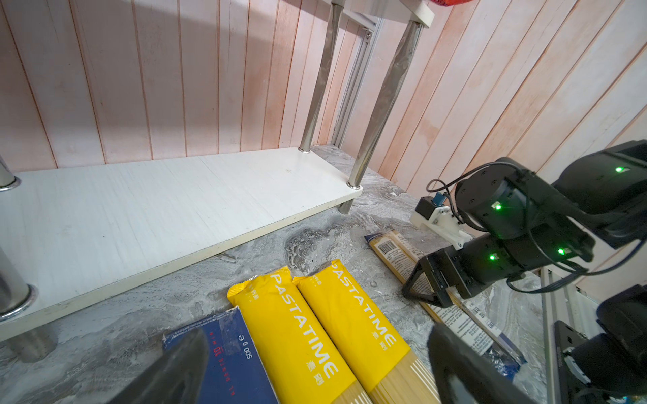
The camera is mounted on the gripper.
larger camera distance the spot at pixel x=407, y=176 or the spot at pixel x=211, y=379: the spot at pixel x=407, y=176
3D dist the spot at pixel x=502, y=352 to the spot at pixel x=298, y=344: 326 mm
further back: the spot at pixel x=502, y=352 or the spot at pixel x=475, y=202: the spot at pixel x=502, y=352
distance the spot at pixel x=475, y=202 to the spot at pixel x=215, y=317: 301 mm
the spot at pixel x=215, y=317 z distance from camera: 230 mm
